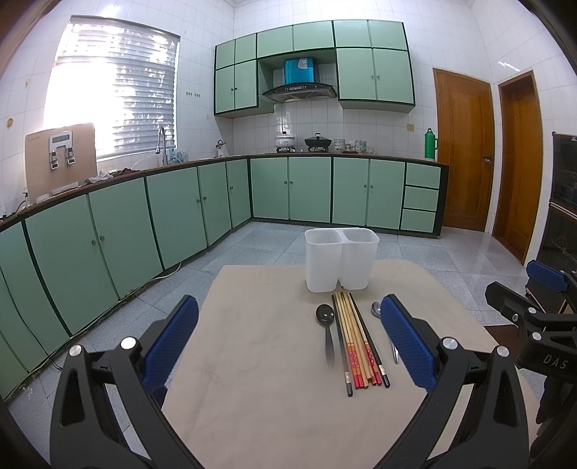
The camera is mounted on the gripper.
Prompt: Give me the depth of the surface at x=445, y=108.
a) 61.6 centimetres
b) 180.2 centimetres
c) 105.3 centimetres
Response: b) 180.2 centimetres

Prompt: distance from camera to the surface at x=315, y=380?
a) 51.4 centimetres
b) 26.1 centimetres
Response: b) 26.1 centimetres

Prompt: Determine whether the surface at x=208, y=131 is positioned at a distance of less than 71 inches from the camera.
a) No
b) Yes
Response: a) No

